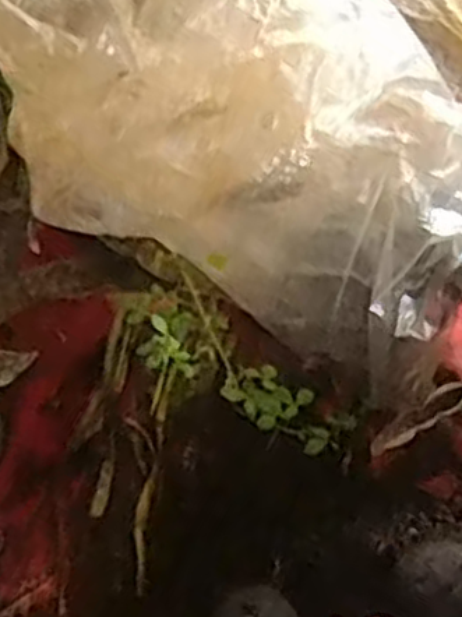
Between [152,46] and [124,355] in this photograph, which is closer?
[152,46]

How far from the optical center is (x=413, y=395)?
2.060 feet

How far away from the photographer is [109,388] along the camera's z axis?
728 mm

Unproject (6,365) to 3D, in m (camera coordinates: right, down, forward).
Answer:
(-0.137, 0.036, 0.584)

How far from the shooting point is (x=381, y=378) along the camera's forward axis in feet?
2.060

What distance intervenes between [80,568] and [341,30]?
0.407 m

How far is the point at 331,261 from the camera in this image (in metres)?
0.619

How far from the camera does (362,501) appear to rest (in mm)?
674

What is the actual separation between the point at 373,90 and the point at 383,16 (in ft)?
0.138

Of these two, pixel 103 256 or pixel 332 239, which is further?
pixel 103 256

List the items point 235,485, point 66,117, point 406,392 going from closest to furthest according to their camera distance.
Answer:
1. point 66,117
2. point 406,392
3. point 235,485

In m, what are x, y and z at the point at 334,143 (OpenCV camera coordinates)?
(0.057, -0.089, 0.519)

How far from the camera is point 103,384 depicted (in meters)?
0.731

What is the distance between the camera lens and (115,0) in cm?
64.3

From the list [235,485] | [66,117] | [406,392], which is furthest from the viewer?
[235,485]

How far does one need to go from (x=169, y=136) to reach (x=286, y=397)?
0.193 metres

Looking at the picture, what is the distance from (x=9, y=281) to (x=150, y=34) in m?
0.192

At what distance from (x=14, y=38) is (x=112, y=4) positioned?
0.341 ft

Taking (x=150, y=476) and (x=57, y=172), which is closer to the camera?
(x=57, y=172)

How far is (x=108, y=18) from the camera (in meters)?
0.648

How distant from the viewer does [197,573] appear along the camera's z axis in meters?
0.665

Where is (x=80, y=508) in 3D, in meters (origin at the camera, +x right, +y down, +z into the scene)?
(-0.112, 0.149, 0.692)

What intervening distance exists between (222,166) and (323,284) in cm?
11.8
